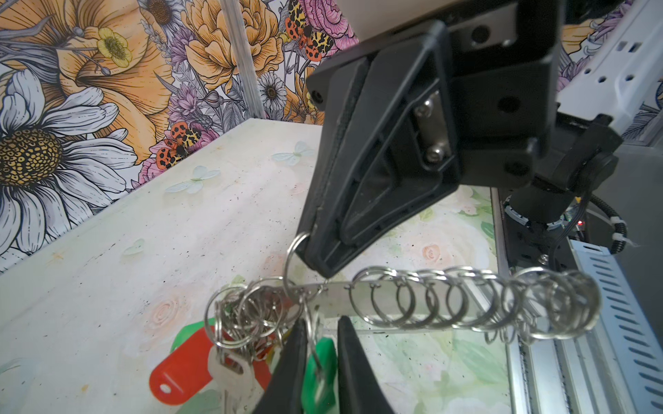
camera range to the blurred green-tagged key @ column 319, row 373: 8 centimetres
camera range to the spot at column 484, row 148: 10 centimetres
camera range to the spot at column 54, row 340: 29 centimetres
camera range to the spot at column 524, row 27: 8 centimetres
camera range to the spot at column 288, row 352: 7 centimetres
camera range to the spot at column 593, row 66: 25 centimetres
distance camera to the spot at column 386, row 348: 25 centimetres
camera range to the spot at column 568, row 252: 30 centimetres
